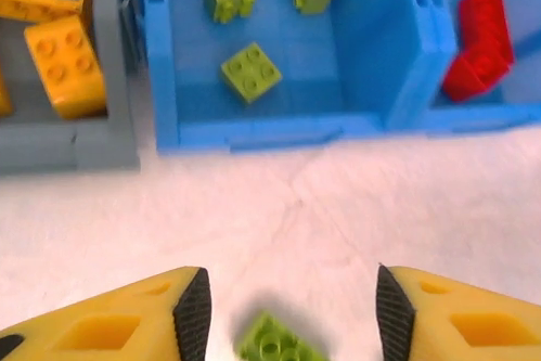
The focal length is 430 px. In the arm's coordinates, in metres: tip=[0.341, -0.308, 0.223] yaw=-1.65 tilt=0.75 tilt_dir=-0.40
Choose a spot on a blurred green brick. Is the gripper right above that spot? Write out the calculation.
Blurred green brick: at (285, 359)
Where the gripper would land: (204, 255)
Error right in the picture ≈ 0.051 m
Error up in the picture ≈ -0.063 m
Picture right, in the arm's axes = (cos(yaw), sin(yaw)) = (cos(-1.65), sin(-1.65)) = (-0.079, -0.997)
Picture up, in the arm's axes = (-sin(yaw), cos(yaw)) = (0.997, -0.079)
Move = error right · picture right + error up · picture up = 0.051 · (-0.079, -0.997) + (-0.063) · (0.997, -0.079) = (-0.067, -0.046) m
New position = tip + move = (0.341, -0.308) + (-0.067, -0.046) = (0.274, -0.354) m
Length of the move = √((-0.067)² + (-0.046)²) = 0.081 m
Lined up (within 0.02 m)? 0.081 ≥ 0.02, so no
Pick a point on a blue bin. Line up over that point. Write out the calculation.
Blue bin: at (275, 131)
Where the gripper would land: (204, 255)
Error right in the picture ≈ 0.034 m
Error up in the picture ≈ 0.073 m
Picture right, in the arm's axes = (cos(yaw), sin(yaw)) = (cos(-1.65), sin(-1.65)) = (-0.079, -0.997)
Picture up, in the arm's axes = (-sin(yaw), cos(yaw)) = (0.997, -0.079)
Move = error right · picture right + error up · picture up = 0.034 · (-0.079, -0.997) + 0.073 · (0.997, -0.079) = (0.070, -0.040) m
New position = tip + move = (0.341, -0.308) + (0.070, -0.040) = (0.411, -0.348) m
Length of the move = √(0.070² + (-0.040)²) = 0.081 m
Lined up to begin with (within 0.02 m)? 0.081 ≥ 0.02, so no
